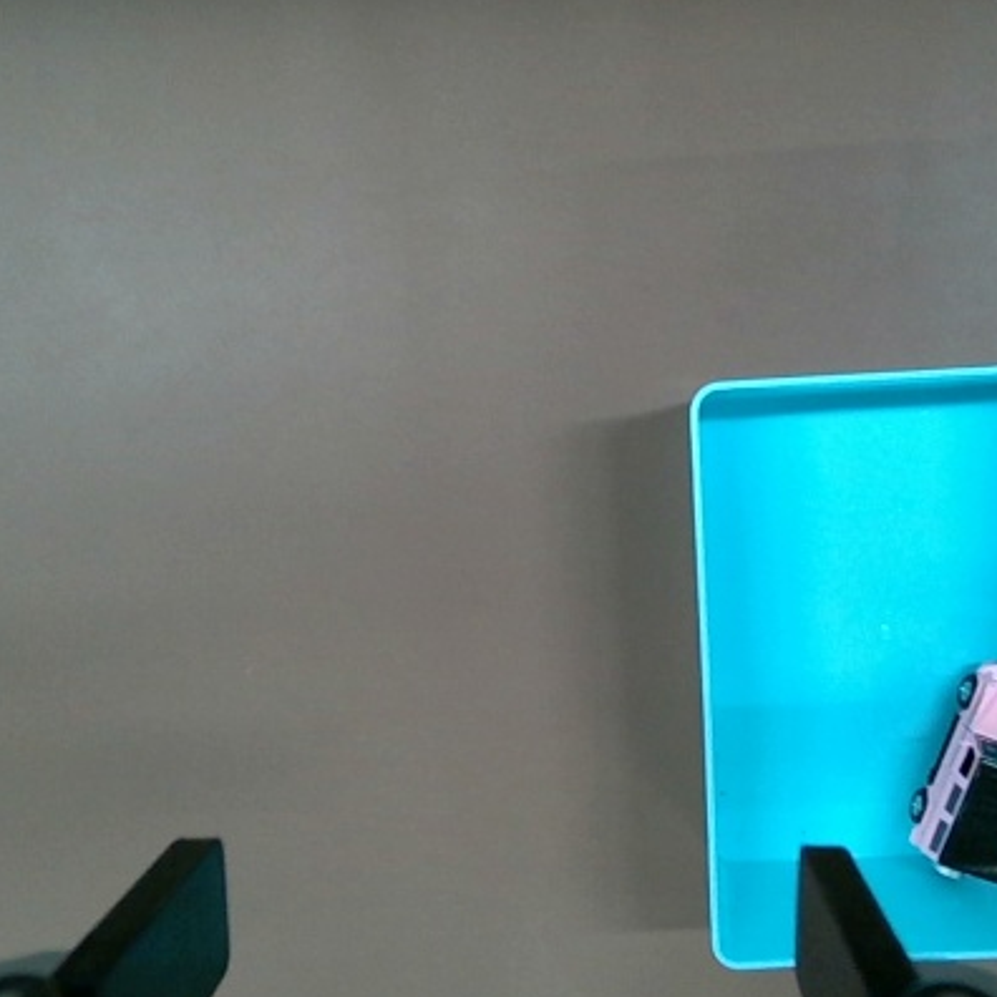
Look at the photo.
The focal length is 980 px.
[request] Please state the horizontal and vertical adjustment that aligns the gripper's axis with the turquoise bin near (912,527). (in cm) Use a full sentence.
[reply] In the wrist camera view, aligning the jaws with the turquoise bin near (912,527) takes a move of 19.9 centimeters right and 0.6 centimeters up.
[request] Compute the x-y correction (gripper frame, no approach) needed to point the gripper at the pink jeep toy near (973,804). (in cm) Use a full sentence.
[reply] The alignment correction needed for the pink jeep toy near (973,804) in gripper coordinates is 22.2 centimeters right and 13.8 centimeters down.
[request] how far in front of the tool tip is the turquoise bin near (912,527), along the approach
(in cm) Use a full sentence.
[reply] Measured along the approach axis, the fingertips are short of the turquoise bin near (912,527) by 38.8 centimeters.
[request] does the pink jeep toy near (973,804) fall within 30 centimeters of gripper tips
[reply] No.
